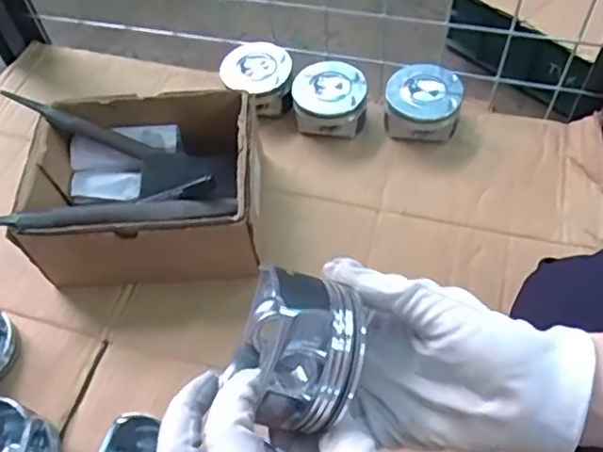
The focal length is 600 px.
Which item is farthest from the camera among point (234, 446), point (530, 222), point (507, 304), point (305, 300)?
point (530, 222)

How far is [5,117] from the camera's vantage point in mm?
672

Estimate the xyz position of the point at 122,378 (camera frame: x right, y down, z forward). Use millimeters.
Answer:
(-150, 128, 507)

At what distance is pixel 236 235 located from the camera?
48.8 centimetres

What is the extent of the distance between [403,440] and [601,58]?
1.395 feet

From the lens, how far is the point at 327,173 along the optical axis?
0.613 meters

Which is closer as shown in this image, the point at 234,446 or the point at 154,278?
the point at 234,446

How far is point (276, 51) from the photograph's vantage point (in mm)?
638

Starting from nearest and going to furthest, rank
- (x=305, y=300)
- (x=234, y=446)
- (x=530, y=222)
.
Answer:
(x=234, y=446), (x=305, y=300), (x=530, y=222)

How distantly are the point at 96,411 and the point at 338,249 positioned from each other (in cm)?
25.2

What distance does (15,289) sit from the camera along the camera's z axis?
55.7 cm

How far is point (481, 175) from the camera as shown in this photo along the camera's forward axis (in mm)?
595

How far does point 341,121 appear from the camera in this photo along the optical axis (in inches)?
24.37

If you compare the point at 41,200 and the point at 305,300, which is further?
the point at 41,200

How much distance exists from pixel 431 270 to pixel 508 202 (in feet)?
0.355

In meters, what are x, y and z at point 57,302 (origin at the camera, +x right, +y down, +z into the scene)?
(-0.221, 0.070, 0.548)

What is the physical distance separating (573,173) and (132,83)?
481 mm

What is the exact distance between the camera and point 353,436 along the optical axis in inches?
11.04

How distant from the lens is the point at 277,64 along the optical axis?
63.4 cm

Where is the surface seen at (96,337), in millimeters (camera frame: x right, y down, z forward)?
(-179, 98, 529)

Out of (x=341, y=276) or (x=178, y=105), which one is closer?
(x=341, y=276)

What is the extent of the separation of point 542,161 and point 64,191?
0.462 m

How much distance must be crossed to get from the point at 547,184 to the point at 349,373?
38.1 centimetres
